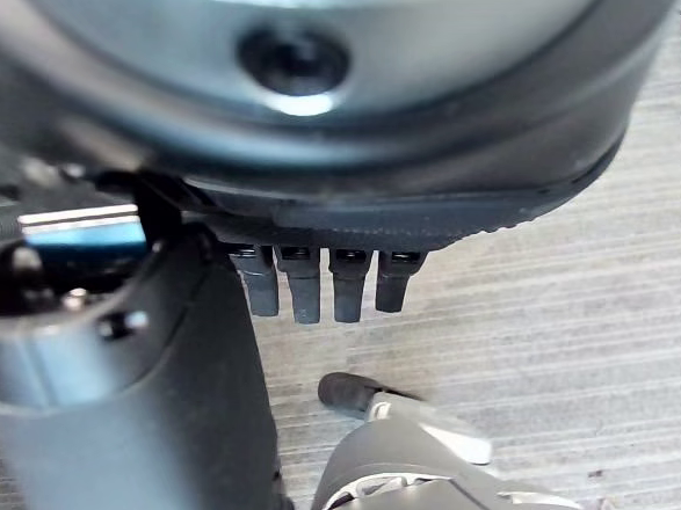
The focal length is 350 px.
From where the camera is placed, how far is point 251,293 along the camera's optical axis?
0.141 m

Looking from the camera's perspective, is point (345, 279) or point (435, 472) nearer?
point (345, 279)

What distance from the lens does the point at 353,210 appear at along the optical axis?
6.9 centimetres

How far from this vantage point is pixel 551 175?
68mm

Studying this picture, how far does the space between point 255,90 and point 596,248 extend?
0.711m

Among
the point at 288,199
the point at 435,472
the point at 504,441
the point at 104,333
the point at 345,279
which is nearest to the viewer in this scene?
the point at 104,333

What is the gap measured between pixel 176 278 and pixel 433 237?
0.062 metres

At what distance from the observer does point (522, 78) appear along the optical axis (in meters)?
0.052

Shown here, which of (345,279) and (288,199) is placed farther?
(345,279)

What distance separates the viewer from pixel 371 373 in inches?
24.39

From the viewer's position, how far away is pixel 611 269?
586 mm

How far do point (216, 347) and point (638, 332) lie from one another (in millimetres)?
719

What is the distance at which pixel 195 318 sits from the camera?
58 mm

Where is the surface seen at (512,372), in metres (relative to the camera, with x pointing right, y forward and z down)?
(0.288, 0.579, 0.198)

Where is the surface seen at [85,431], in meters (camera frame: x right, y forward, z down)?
(-0.032, 0.044, 0.023)

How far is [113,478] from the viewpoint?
47 mm

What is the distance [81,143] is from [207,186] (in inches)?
0.70

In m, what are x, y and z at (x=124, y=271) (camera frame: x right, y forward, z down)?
(-0.031, 0.050, 0.002)

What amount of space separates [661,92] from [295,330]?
805 mm

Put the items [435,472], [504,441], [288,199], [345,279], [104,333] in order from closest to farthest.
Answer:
[104,333] → [288,199] → [345,279] → [435,472] → [504,441]

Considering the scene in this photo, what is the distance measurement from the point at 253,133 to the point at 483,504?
0.627 ft

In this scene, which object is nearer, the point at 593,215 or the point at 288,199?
the point at 288,199

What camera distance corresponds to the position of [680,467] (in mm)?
510
